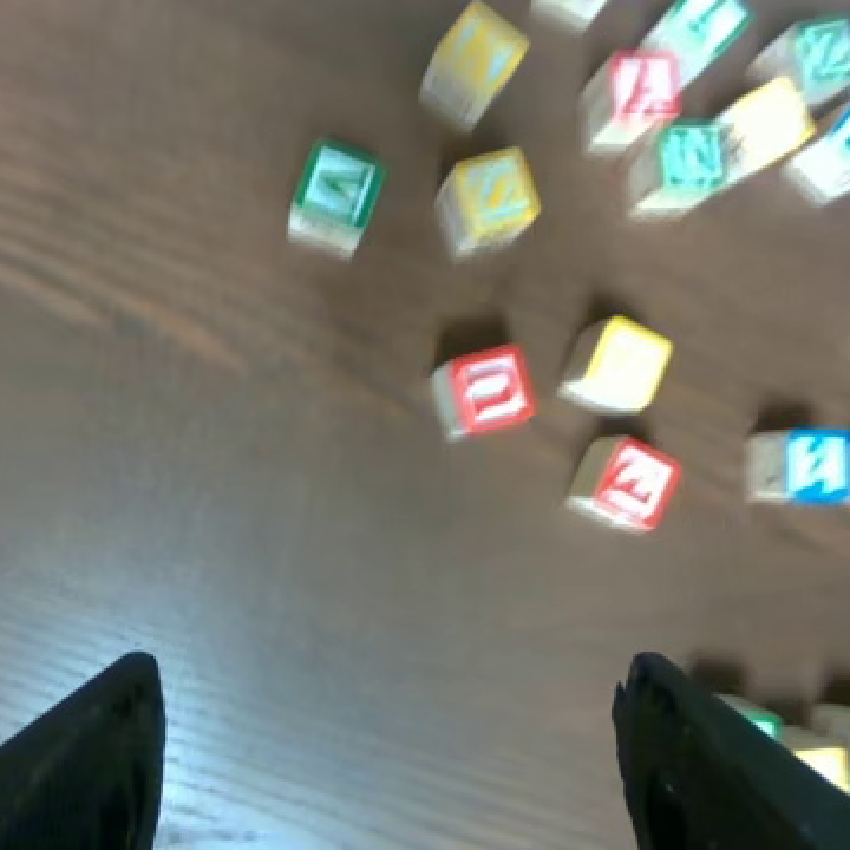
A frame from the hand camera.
If the yellow cube seen at (482, 48) and the yellow-faced cube seen at (619, 362) were swept leftward together in the camera's view, which of the yellow-faced cube seen at (619, 362) or the yellow cube seen at (482, 48) would be at the back, liable to be bumped from behind?
the yellow-faced cube
Would a gripper moving from the yellow cube seen at (482, 48) to the yellow-faced cube seen at (619, 362) need to go leftward in the frame?
no
